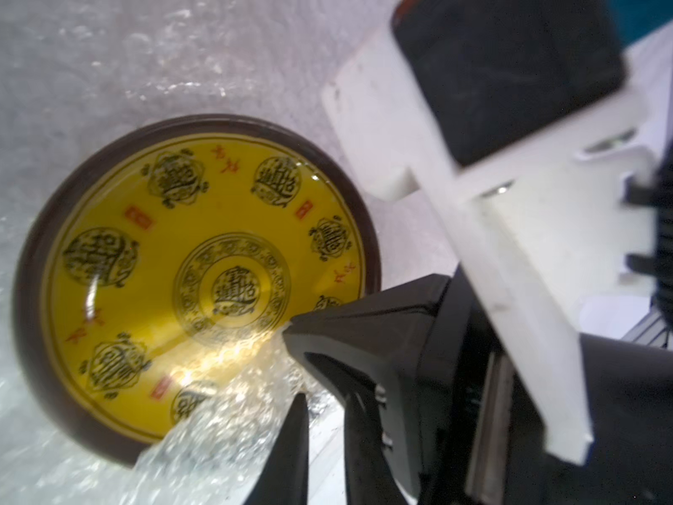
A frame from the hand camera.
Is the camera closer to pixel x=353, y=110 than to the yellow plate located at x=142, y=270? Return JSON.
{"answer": true}
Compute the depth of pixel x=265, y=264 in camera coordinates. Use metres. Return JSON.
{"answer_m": 0.146}
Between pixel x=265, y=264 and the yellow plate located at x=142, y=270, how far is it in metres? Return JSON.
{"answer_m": 0.054}
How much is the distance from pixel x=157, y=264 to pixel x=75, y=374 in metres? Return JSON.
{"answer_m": 0.051}
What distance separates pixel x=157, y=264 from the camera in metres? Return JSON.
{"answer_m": 0.125}
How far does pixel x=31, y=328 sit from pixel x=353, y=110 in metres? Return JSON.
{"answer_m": 0.139}
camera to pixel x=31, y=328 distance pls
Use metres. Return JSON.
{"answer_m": 0.106}
